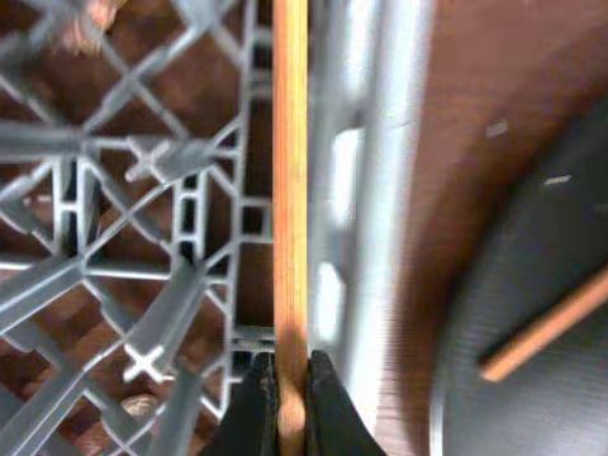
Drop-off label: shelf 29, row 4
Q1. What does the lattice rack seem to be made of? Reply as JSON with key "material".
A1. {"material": "plastic"}

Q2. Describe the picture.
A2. A dark gripper is at the end of a thin wooden stick, with a grey lattice rack on the left and a dark grey dish with another stick on the right.

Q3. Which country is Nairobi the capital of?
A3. Kenya

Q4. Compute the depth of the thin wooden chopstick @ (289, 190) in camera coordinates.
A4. 8.7 cm

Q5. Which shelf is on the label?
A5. The label says shelf 29.

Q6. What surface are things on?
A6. They are on a brown surface that looks like wood.

